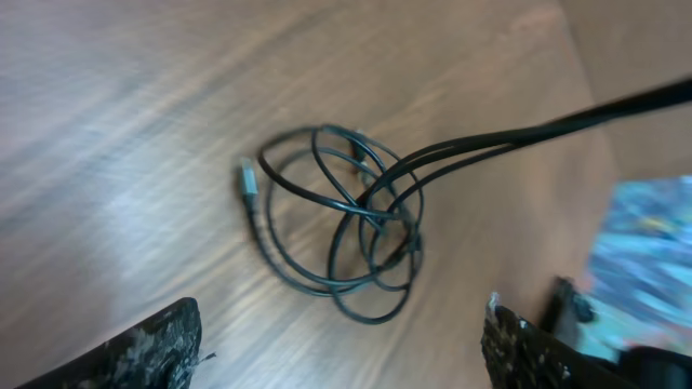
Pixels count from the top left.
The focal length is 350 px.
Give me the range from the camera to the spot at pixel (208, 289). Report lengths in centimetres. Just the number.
23.8
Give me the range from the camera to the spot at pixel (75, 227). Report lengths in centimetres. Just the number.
19.8
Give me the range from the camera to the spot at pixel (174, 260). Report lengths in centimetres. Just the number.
22.7
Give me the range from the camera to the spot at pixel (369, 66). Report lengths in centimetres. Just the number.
35.1
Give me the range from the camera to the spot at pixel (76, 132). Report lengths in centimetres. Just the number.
20.3
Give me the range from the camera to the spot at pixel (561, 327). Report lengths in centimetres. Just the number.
48.6
